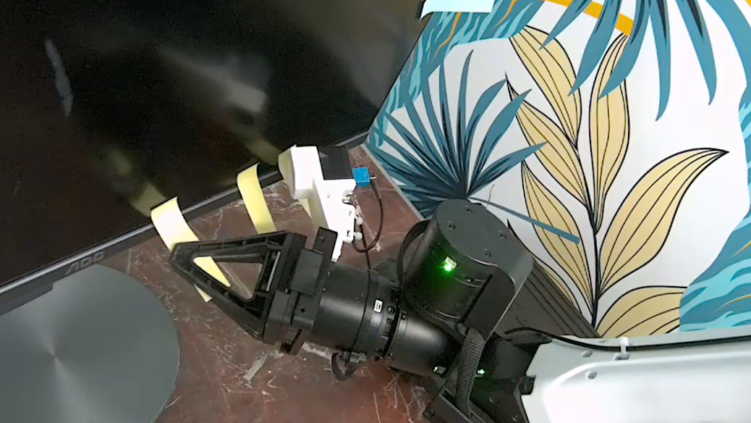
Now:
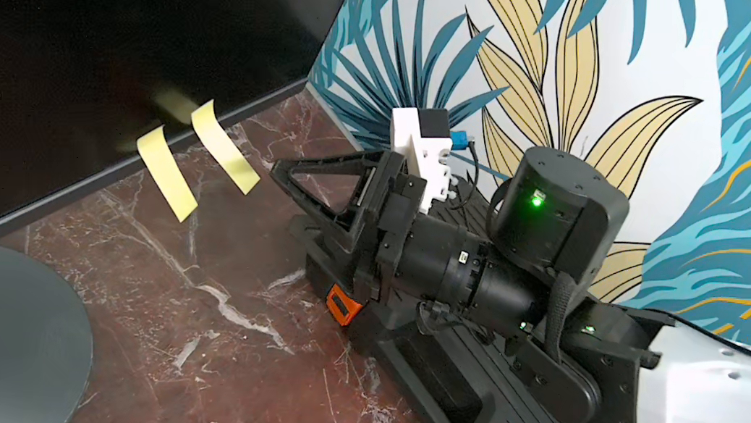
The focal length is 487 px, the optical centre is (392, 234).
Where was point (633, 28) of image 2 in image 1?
[659, 89]
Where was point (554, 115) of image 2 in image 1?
[589, 167]
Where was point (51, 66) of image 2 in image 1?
[196, 110]
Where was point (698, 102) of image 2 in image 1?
[724, 153]
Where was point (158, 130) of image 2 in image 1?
[253, 168]
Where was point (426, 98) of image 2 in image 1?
[469, 154]
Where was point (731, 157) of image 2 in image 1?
out of view
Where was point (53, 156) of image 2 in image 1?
[182, 181]
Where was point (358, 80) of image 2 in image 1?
[407, 140]
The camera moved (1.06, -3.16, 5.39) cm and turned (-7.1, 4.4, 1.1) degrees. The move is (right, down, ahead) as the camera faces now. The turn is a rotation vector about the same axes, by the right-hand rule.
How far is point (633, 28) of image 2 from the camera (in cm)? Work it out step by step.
In image 1: (659, 89)
Lens distortion: small, but non-square pixels can throw off triangulation
Depth ≈ 51.5 cm
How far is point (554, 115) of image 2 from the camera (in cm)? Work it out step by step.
In image 1: (589, 167)
Lens distortion: small, but non-square pixels can throw off triangulation
Depth ≈ 59.7 cm
